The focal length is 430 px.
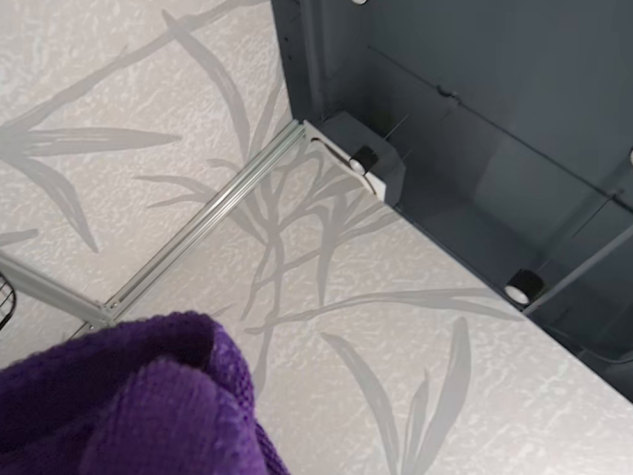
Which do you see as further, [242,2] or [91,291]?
[91,291]

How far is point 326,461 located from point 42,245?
1.881ft

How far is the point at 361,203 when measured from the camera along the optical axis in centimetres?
89.0

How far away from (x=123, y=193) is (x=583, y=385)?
30.69 inches

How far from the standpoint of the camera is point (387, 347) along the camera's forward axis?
30.93 inches

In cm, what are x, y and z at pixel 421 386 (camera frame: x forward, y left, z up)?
(75.7, -16.7, -23.6)

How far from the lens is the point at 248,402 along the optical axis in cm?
8.2

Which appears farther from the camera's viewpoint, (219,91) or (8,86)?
(219,91)

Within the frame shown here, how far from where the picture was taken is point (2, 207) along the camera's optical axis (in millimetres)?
521

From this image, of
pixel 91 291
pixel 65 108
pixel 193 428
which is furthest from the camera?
pixel 91 291

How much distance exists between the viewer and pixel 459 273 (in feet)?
2.704

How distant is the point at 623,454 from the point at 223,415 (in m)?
0.826

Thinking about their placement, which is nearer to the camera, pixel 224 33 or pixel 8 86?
pixel 8 86

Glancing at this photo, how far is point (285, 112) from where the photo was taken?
901 mm

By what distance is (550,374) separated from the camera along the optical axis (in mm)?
754

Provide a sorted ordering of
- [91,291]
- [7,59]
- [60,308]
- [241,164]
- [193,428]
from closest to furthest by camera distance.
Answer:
[193,428] → [7,59] → [60,308] → [91,291] → [241,164]

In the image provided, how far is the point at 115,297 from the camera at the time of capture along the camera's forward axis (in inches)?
32.42

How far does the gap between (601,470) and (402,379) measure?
0.284 meters

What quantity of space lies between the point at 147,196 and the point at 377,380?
0.503 metres

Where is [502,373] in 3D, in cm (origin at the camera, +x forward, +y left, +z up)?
(75.8, -28.8, -20.9)

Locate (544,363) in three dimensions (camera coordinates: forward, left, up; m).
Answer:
(0.760, -0.350, -0.191)

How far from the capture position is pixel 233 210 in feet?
2.981

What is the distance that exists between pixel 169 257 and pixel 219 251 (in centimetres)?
10.5
